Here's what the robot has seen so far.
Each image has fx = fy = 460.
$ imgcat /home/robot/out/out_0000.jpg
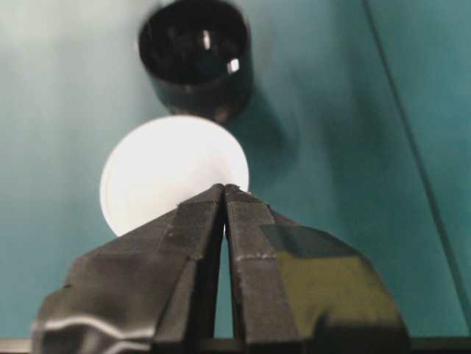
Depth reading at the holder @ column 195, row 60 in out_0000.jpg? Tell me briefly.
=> Depth: 32.7 centimetres.
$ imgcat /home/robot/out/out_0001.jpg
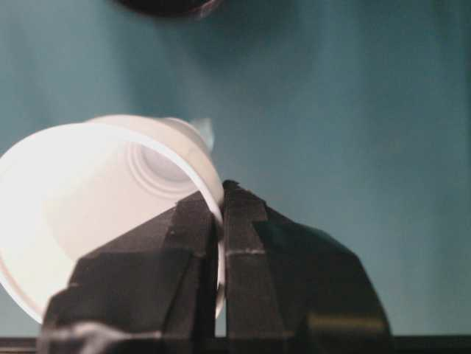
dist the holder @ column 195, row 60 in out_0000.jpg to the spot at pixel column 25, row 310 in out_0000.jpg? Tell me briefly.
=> I get 20.8 centimetres.
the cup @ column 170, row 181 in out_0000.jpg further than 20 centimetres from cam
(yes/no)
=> yes
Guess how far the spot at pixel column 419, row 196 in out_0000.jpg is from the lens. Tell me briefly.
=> Depth: 31.4 centimetres.
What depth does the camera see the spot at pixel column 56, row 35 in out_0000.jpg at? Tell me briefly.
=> 38.4 centimetres, roughly.
